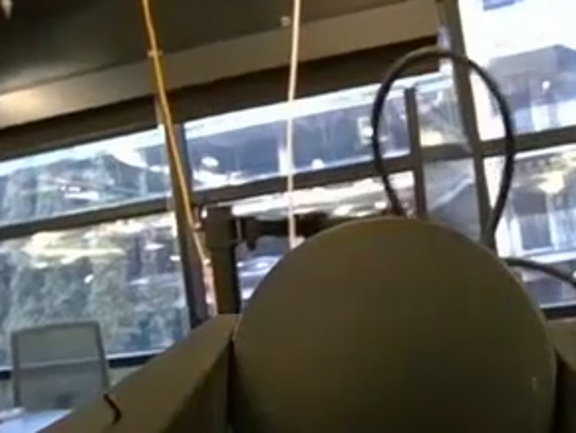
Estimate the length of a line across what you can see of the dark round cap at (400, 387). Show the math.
True size ≈ 4.4 cm
Endpoints: (233, 387), (555, 387)
Size in the image = 555 − 233 = 322 px
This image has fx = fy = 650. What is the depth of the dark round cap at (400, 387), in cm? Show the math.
Depth = focal length × true size ÷ size in the image = 650 × 4.4 ÷ 322 = 8.9 cm
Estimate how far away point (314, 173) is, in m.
3.36
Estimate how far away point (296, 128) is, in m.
3.40
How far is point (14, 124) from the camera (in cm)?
348.3
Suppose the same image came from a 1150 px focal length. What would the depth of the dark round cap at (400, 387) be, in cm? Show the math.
Depth = focal length × true size ÷ size in the image = 1150 × 4.4 ÷ 322 = 15.7 cm
